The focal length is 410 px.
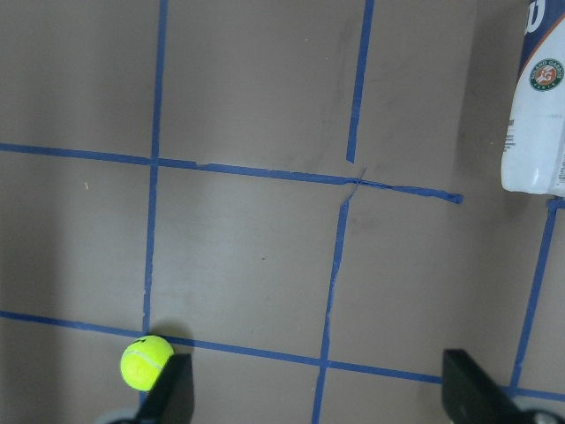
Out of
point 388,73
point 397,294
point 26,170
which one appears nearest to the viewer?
point 388,73

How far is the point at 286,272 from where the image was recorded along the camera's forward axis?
522 mm

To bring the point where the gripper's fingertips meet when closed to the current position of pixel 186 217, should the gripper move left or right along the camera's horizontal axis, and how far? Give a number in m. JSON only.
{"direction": "left", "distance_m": 0.137}

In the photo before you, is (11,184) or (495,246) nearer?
(495,246)

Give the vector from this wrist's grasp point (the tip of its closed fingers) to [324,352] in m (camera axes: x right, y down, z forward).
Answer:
(0.040, 0.123, 0.371)

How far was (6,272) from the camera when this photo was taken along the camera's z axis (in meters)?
0.570

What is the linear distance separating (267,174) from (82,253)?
0.900ft

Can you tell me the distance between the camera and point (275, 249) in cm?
52.0

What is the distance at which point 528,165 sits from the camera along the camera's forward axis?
40.8cm

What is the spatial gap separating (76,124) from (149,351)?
30.3 centimetres

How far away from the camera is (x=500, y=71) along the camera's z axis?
461mm

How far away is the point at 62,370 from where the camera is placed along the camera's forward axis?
22.92 inches

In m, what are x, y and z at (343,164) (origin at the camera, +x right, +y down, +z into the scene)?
(0.072, -0.059, 0.495)

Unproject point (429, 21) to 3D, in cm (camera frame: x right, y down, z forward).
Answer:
(16.4, -21.7, 46.2)

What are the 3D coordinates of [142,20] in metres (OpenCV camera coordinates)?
(-0.172, -0.235, 0.499)

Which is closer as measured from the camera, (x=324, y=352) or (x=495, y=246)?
(x=495, y=246)

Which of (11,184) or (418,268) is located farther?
(11,184)

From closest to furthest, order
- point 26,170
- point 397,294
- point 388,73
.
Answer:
point 388,73, point 397,294, point 26,170

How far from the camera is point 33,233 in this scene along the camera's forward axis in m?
0.556

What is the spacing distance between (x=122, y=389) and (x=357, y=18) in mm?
576

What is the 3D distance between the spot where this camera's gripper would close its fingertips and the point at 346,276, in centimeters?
36.0

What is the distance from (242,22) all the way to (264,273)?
0.307 metres

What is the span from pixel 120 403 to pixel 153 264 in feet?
0.697

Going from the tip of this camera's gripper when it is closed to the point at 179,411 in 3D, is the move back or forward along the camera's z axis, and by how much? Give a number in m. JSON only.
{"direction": "back", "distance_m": 0.032}

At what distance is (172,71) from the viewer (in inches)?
19.80

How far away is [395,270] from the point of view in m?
0.506

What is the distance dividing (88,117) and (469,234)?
0.495 meters
